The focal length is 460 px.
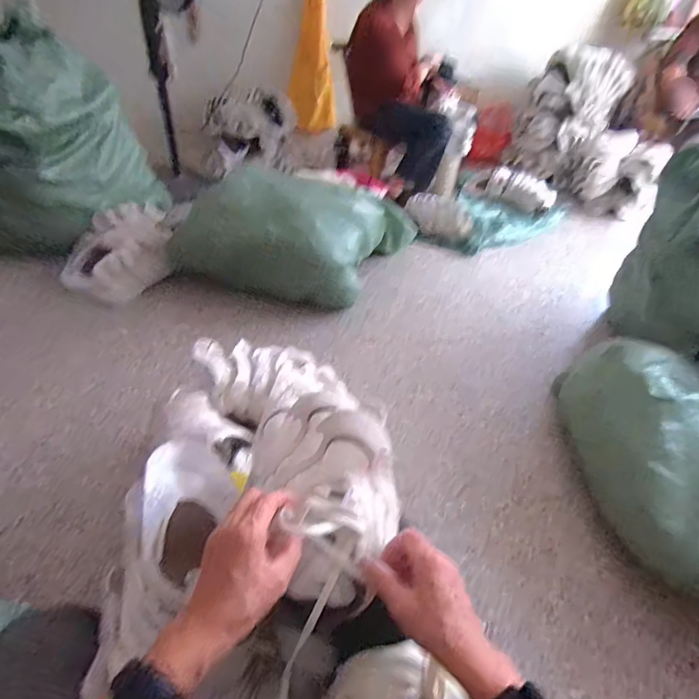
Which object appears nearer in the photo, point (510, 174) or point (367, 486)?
point (367, 486)

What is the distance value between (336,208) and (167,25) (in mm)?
1176

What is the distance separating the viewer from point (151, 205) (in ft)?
5.578

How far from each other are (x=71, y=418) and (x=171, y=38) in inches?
63.27

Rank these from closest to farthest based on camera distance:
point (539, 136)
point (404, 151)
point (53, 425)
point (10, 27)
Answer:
point (53, 425), point (10, 27), point (404, 151), point (539, 136)

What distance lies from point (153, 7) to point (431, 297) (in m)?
1.551

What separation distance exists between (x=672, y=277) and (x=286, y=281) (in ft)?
3.581

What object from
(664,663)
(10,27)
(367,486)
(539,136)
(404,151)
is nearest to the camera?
(367,486)

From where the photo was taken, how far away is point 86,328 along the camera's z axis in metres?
1.455

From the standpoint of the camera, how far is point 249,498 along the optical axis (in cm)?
43.2

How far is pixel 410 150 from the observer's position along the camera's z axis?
204.0 cm

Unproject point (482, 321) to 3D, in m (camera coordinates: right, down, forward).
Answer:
(0.448, -0.093, 1.540)

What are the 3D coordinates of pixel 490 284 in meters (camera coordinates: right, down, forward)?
(0.552, -0.255, 1.788)

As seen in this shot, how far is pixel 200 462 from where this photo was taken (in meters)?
0.598

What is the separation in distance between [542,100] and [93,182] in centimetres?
205.7

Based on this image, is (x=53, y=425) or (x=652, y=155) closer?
(x=53, y=425)

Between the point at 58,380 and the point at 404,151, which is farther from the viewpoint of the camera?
the point at 404,151

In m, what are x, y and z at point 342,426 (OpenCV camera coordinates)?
(-0.007, 0.084, 0.499)

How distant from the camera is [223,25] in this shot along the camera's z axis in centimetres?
193.3

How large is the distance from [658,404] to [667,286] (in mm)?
426

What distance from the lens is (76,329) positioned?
1448mm

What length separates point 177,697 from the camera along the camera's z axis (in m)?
0.336

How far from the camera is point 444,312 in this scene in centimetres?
158.4
